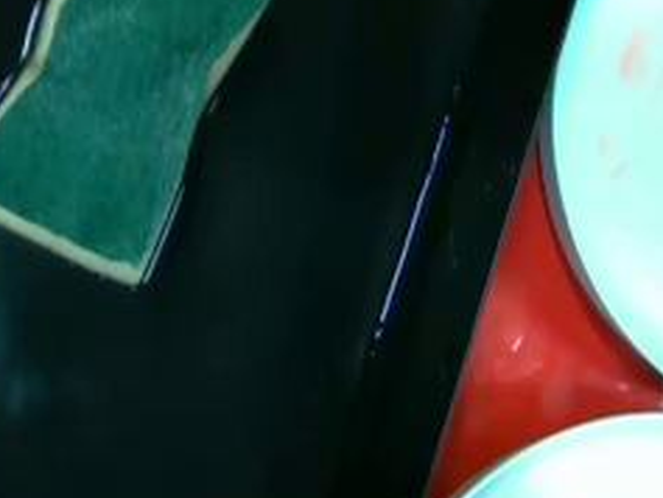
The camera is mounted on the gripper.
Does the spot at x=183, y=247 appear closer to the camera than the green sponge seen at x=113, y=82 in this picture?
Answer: no
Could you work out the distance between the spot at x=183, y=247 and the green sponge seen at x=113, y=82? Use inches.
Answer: 2.2
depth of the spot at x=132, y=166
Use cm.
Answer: 22.4
